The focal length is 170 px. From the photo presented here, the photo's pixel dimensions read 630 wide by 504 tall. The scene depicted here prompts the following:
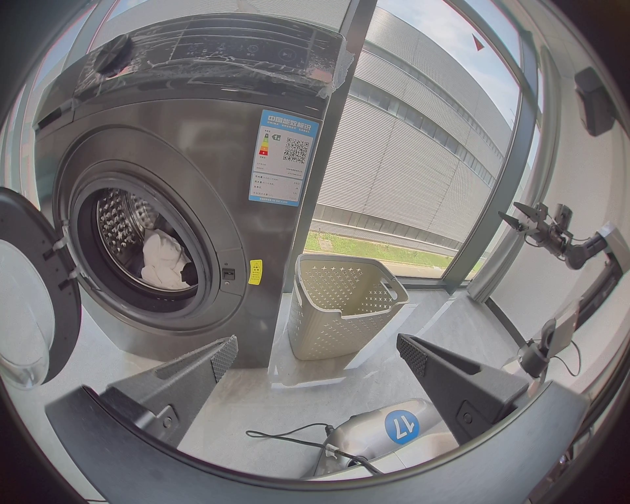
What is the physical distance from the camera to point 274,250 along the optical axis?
0.866ft

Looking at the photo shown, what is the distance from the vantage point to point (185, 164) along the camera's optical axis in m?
0.165

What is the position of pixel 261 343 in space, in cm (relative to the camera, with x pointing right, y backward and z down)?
(-14.5, -41.5, 25.3)

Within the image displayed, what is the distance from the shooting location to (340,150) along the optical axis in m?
0.676

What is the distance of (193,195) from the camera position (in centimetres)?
19.1

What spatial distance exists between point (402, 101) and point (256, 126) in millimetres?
843

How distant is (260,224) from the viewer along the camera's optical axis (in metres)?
0.235

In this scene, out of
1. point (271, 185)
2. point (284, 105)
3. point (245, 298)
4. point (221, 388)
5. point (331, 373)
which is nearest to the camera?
point (284, 105)

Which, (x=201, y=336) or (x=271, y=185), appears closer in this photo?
(x=271, y=185)

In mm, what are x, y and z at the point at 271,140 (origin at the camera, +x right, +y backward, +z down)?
(-51, -177, -128)

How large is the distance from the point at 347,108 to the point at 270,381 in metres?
1.099

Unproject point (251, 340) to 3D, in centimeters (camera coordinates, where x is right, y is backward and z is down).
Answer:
(-16.6, -39.8, 23.6)

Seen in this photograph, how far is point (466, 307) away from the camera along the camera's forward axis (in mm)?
1193

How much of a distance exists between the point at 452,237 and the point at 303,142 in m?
1.433

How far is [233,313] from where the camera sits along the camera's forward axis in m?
0.328

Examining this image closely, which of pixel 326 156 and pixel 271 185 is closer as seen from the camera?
pixel 271 185

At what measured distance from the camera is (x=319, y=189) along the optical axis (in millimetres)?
621

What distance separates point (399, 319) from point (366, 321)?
56.0cm

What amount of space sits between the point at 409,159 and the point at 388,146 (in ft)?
0.482

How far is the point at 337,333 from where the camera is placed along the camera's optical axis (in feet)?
1.655

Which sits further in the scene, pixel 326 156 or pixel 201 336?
pixel 326 156

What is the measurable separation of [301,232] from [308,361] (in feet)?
1.723

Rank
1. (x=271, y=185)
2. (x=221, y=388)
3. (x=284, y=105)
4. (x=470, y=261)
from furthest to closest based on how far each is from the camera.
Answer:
(x=470, y=261)
(x=221, y=388)
(x=271, y=185)
(x=284, y=105)
